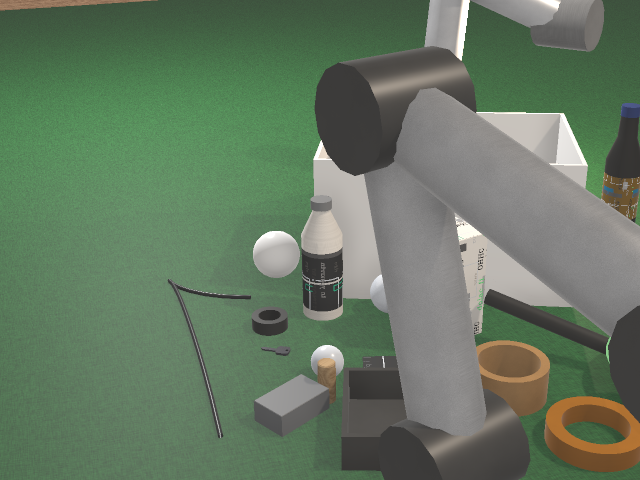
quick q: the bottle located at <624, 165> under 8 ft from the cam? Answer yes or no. yes
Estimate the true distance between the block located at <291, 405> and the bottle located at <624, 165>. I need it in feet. 2.5
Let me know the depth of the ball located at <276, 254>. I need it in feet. 4.5
